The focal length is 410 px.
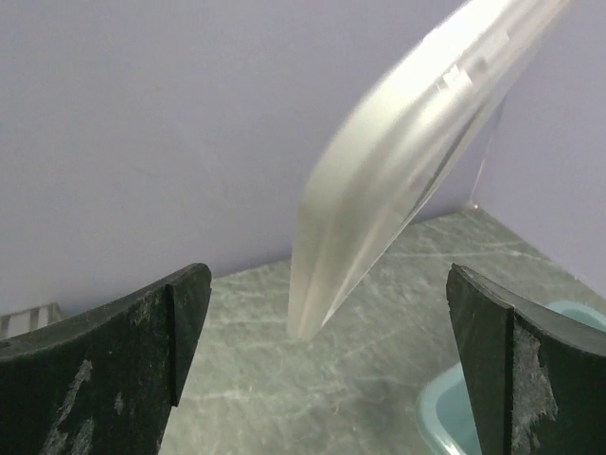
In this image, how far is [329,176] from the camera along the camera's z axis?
10.8 centimetres

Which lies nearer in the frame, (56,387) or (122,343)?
(56,387)

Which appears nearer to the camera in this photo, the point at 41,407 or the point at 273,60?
the point at 41,407

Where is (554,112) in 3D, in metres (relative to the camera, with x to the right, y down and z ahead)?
(0.383, -0.176, 0.588)

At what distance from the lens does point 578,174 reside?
572 mm

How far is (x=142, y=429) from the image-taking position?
4.18 inches

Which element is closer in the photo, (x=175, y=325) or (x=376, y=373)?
(x=175, y=325)

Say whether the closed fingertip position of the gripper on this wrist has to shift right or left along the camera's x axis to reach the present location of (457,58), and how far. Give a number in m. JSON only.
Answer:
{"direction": "right", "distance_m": 0.034}

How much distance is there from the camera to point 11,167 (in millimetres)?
443

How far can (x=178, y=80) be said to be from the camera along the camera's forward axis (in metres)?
0.457

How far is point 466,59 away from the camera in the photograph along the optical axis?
0.111 metres

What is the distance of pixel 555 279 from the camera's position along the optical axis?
23.45 inches

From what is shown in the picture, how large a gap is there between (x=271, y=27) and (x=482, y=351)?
17.62 inches

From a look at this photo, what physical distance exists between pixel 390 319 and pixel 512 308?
45.4 cm

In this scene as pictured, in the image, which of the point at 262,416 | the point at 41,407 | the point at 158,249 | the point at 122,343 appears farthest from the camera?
the point at 158,249

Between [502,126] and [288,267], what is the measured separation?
443 millimetres

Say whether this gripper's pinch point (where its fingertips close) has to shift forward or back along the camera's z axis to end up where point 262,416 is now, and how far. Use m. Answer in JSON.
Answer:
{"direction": "forward", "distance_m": 0.278}

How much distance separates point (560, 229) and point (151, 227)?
1.982 ft

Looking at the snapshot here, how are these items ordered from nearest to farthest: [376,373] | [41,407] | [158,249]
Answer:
1. [41,407]
2. [376,373]
3. [158,249]

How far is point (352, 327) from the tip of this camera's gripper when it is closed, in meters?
0.391

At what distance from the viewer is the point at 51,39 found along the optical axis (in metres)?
0.396

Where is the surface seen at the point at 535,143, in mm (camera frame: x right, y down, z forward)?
(377, -136, 629)

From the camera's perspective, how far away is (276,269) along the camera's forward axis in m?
0.609

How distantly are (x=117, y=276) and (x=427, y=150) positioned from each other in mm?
536

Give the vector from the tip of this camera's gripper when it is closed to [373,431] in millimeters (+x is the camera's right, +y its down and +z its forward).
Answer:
(63, 189, 262)

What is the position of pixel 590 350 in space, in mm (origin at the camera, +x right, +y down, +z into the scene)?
(48, 21, 65)

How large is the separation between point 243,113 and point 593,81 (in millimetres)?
475
